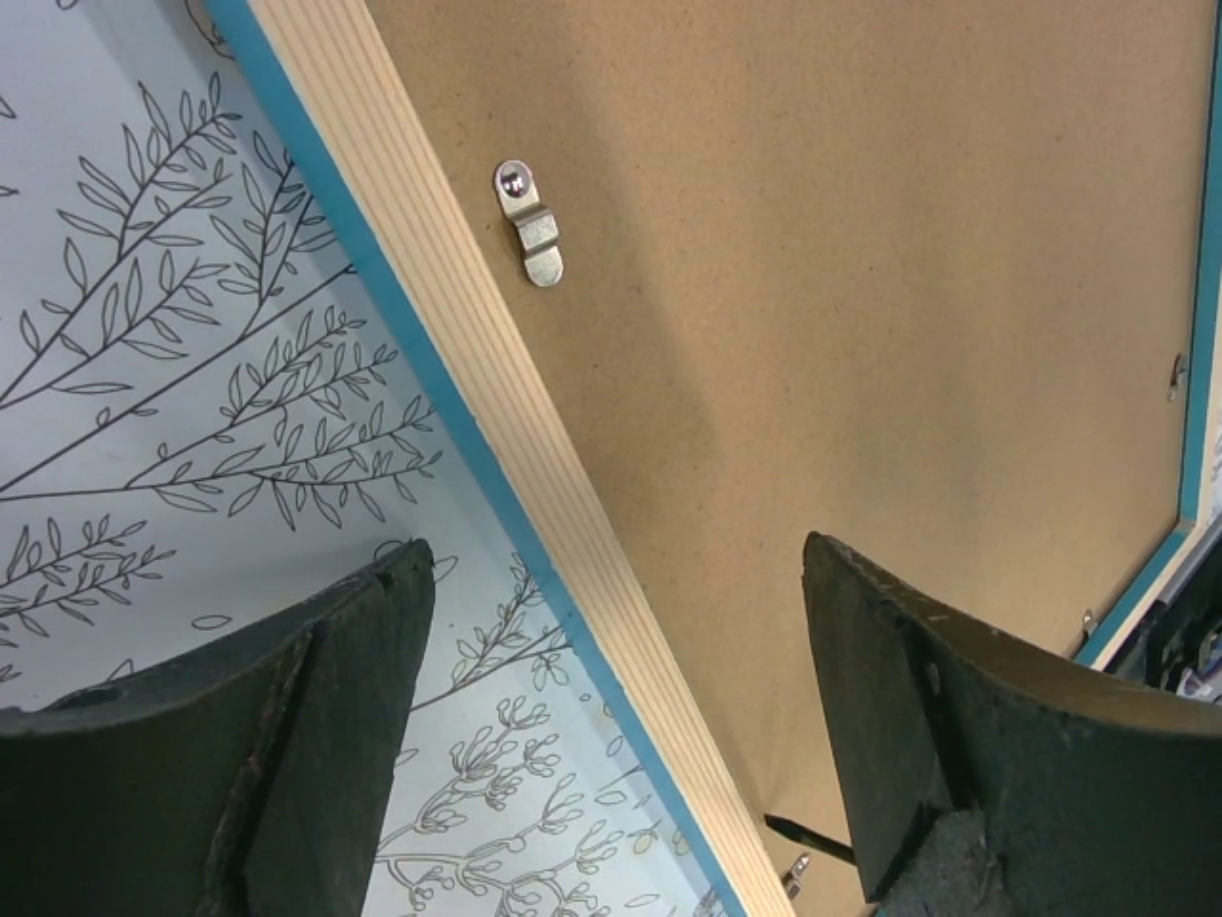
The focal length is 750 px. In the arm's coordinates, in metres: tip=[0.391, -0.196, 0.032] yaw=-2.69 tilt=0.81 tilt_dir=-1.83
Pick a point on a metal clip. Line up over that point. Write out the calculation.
Metal clip: at (537, 228)
Where the gripper would land: (596, 549)
Error right in the image ≈ -0.008 m
Error up in the image ≈ 0.063 m
Image right, in the arm's axes = (cos(yaw), sin(yaw)) = (cos(-2.69), sin(-2.69)) = (-0.900, -0.436)
Image up, in the arm's axes = (-sin(yaw), cos(yaw)) = (0.436, -0.900)
Move = error right × image right + error up × image up = -0.008 × (-0.900, -0.436) + 0.063 × (0.436, -0.900) = (0.035, -0.053) m
Target = tip + move = (0.391, -0.196) + (0.035, -0.053) = (0.426, -0.249) m
Distance to move = √(0.035² + (-0.053)²) = 0.064 m
Lined up before moving (within 0.02 m)? 0.064 ≥ 0.02, so no
